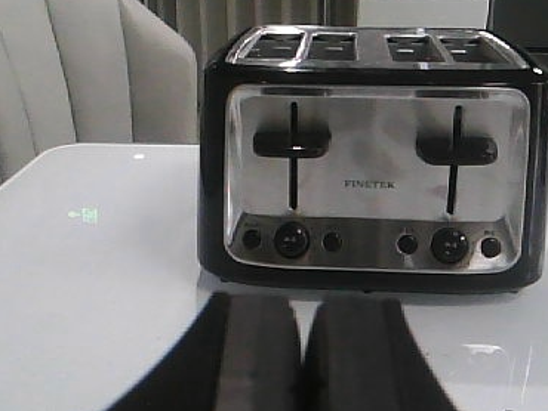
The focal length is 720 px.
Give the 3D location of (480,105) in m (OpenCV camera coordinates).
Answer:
(0.143, -0.069, 0.495)

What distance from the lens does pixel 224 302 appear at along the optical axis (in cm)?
11.8

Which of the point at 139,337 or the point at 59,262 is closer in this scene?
the point at 139,337

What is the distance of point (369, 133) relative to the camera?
1.670ft

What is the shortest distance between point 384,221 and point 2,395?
0.275 m

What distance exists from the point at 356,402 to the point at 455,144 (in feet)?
1.426

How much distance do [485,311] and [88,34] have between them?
48.99 inches

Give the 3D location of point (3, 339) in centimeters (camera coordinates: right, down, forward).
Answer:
(-18.1, 9.0, 50.3)

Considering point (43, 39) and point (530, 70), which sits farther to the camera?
point (43, 39)

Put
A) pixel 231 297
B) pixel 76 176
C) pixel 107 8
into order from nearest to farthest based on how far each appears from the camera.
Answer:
pixel 231 297 → pixel 76 176 → pixel 107 8

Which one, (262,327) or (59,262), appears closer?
(262,327)

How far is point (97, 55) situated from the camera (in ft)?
5.148

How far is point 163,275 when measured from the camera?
1.935ft

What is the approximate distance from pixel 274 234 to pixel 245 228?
0.023 meters

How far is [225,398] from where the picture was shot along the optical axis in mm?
91

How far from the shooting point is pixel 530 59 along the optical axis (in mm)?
536

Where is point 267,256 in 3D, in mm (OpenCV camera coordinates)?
(-5, 38, 541)

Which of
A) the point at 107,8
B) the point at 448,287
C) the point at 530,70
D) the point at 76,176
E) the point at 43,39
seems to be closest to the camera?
the point at 530,70

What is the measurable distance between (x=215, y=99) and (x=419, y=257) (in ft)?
0.612

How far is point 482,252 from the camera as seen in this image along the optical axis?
0.521 metres

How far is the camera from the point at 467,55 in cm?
57.9

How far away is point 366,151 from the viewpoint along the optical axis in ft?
1.687
